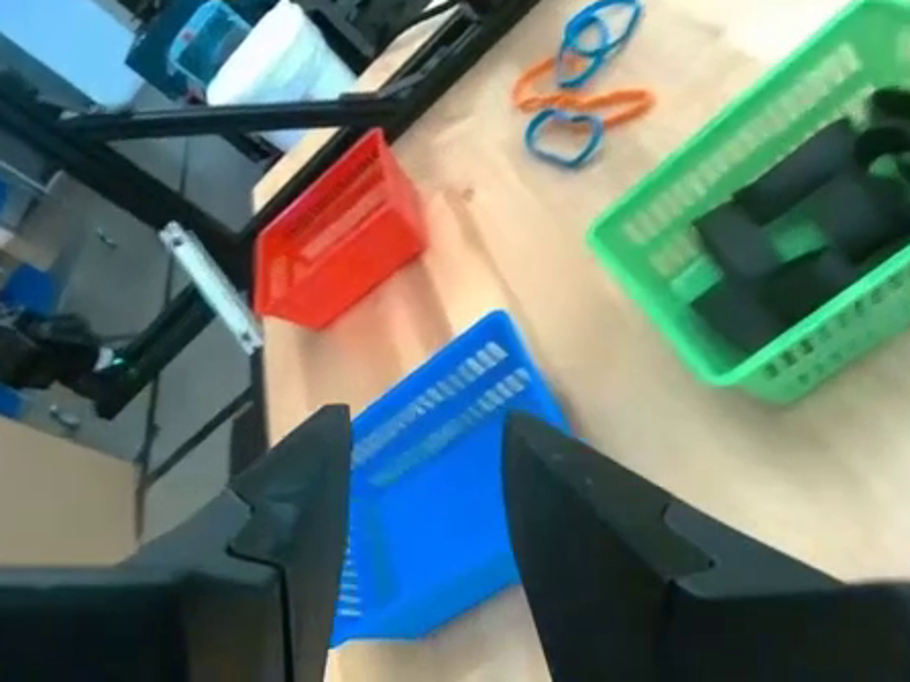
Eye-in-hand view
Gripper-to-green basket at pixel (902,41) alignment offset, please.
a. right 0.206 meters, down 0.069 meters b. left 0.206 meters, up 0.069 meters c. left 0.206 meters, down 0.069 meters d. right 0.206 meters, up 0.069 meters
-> d. right 0.206 meters, up 0.069 meters
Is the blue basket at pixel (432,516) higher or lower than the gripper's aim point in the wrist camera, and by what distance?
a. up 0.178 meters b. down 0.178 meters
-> b. down 0.178 meters
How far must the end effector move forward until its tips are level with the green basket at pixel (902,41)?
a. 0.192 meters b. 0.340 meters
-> a. 0.192 meters
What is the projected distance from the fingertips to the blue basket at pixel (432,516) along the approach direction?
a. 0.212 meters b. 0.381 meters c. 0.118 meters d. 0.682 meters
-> a. 0.212 meters
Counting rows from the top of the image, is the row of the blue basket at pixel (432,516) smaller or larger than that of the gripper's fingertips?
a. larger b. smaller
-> a. larger
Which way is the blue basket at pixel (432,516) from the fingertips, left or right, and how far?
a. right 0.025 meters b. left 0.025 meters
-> a. right 0.025 meters
